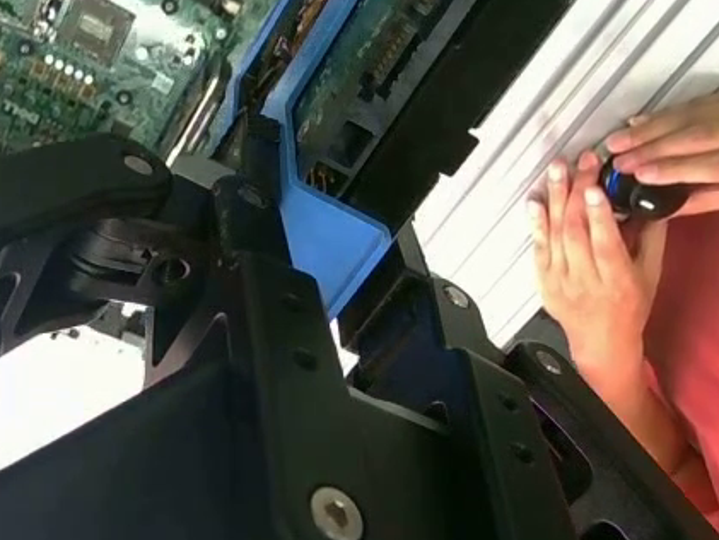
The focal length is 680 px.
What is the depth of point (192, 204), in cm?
12.0
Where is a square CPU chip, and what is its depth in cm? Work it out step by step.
Position in the image: (94, 26)
Endpoints: (68, 11), (123, 41)
Apparent size = √((123 - 68)² + (41 - 11)²) = 63 px
Physical size ≈ 4.1 cm
Distance from the camera = focal length × physical size / apparent size = 680 × 4.1 / 63 = 44.3 cm
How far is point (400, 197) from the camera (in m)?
0.135
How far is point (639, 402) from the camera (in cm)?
64.5
